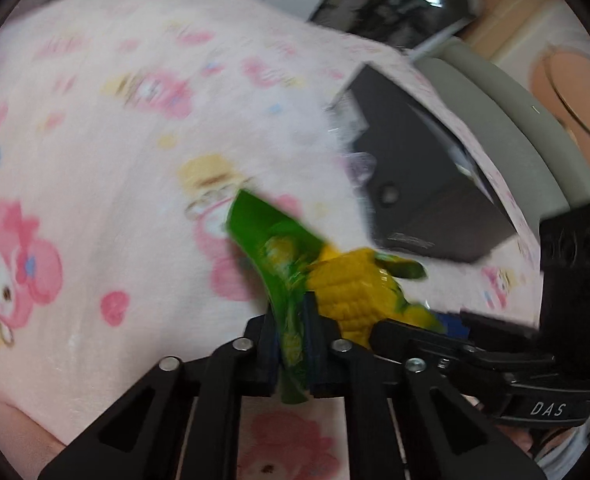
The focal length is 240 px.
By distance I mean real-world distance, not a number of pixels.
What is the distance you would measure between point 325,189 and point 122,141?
17.1cm

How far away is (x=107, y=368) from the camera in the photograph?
7.3 centimetres

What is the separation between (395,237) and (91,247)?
251mm

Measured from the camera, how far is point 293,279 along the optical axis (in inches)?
4.88

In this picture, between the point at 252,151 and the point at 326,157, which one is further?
the point at 326,157

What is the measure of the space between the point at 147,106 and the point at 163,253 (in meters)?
0.14

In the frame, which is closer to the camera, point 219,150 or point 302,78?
point 219,150

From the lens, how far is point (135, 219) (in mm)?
113

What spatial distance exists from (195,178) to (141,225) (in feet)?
0.17

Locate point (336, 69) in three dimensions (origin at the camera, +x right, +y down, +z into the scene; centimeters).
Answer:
(10.7, -42.7, 48.5)

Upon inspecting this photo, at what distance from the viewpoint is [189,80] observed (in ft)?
0.64

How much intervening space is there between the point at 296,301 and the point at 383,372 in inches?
2.35

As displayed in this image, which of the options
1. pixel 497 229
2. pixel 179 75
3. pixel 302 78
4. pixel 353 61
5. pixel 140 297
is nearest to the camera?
pixel 140 297

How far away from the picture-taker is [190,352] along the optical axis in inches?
3.92

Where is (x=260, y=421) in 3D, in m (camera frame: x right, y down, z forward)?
(-0.018, 0.095, 0.098)

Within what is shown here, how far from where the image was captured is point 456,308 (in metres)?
0.24

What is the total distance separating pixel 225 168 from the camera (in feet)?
0.53

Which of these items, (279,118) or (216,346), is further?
(279,118)

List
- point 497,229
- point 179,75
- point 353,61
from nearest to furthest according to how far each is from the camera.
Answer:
1. point 179,75
2. point 497,229
3. point 353,61

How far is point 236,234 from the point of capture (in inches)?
4.86

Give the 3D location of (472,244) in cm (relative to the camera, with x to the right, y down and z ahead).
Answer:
(26.0, 0.8, 28.0)

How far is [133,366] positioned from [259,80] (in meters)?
0.32

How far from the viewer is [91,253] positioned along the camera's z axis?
3.58 inches
